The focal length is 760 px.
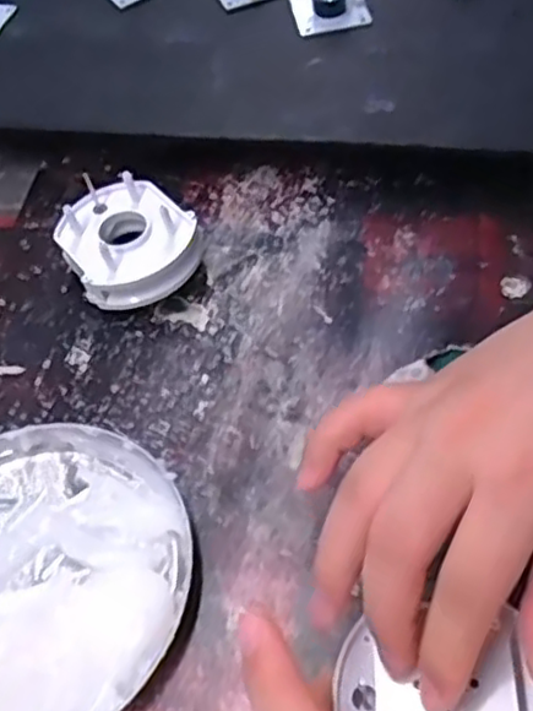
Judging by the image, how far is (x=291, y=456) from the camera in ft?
1.086

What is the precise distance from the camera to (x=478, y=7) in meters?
0.455

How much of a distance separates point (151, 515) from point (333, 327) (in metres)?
0.120

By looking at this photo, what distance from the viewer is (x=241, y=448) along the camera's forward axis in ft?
1.105

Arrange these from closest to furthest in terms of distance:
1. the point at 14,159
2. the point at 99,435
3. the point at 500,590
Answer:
the point at 500,590, the point at 99,435, the point at 14,159

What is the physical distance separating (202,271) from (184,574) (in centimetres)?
16.0

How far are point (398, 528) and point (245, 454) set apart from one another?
0.127 metres

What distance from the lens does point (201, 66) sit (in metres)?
0.444

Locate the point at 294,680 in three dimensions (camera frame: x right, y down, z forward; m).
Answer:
(0.008, 0.083, 0.202)

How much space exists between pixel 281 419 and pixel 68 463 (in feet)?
0.309

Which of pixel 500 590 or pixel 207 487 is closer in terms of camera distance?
pixel 500 590

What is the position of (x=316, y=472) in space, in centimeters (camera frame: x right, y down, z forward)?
(1.7, 3.8, 25.2)

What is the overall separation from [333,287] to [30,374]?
152mm

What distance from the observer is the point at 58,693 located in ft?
0.900

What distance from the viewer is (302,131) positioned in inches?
15.96

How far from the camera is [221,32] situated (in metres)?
0.464

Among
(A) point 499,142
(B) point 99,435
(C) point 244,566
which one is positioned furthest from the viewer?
(A) point 499,142

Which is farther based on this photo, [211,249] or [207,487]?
[211,249]

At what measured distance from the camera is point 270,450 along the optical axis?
334 millimetres

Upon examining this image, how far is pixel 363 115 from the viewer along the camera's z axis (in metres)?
0.406

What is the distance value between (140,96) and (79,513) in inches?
9.51

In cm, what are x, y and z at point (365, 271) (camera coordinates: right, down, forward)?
(5.1, -4.3, 38.5)

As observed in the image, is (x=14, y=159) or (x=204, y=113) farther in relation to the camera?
(x=14, y=159)
